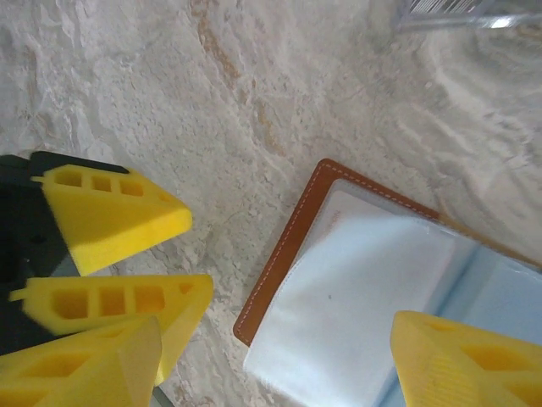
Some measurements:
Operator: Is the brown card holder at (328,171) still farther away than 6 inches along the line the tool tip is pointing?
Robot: No.
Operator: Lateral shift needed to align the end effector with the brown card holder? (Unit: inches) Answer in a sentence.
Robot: Measured sideways from the fingers, the position of the brown card holder is 1.0 inches to the right.
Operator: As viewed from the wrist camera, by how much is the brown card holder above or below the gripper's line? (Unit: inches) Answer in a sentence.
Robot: To bring the jaws onto the brown card holder vertically in the wrist view, the gripper should travel 0.8 inches up.
